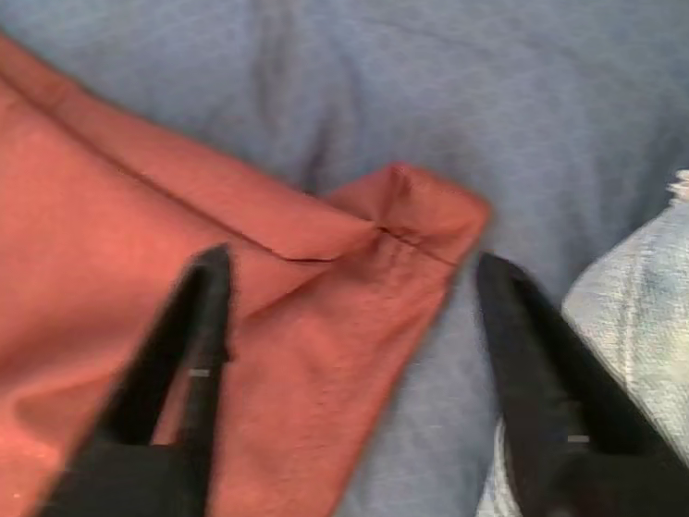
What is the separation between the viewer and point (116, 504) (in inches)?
2.46

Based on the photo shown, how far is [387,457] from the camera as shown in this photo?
8.29 inches

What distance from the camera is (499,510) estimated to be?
0.188 meters

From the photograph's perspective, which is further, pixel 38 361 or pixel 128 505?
pixel 38 361

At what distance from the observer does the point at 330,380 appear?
0.665ft

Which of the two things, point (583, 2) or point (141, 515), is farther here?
point (583, 2)

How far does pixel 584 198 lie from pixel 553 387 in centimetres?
13.0

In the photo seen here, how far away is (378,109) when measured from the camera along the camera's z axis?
21.0 centimetres

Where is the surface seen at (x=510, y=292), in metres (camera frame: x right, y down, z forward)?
(0.028, 0.006, 0.103)

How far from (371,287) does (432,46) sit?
8.4 centimetres

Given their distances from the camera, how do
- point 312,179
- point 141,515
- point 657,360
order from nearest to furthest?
1. point 141,515
2. point 657,360
3. point 312,179

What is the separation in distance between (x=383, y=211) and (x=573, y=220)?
0.062m

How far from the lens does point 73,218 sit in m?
0.210

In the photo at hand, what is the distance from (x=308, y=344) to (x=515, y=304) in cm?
11.2

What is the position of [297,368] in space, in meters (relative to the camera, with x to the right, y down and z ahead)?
(-0.016, 0.038, 0.203)

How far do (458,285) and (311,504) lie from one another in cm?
9.2

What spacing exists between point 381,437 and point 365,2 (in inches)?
6.00

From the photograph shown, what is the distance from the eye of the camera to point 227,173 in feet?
0.666

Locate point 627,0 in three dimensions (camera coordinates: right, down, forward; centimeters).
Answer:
(8.8, -8.1, 19.4)

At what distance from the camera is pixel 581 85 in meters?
0.198

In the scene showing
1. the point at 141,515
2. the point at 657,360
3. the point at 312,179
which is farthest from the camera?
the point at 312,179

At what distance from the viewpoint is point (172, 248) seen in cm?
20.2
